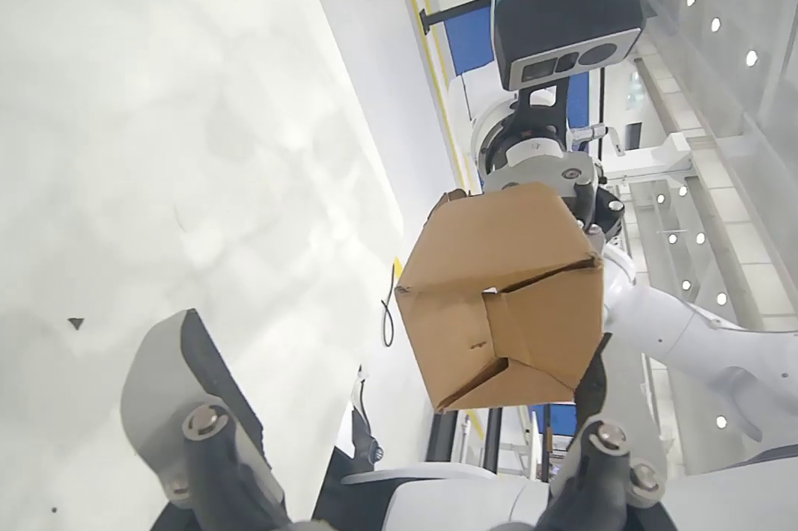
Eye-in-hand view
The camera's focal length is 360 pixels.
Would a ruler show the brown corrugated cardboard carton @ (501, 280) as wider than 0.063 m? Yes
Along the viewing direction, how far away is the brown corrugated cardboard carton @ (501, 280)? Tell me briefly. Depth: 0.145 m.
Roughly how long would you say the brown corrugated cardboard carton @ (501, 280) is? Tell me briefly. It's about 0.120 m long.
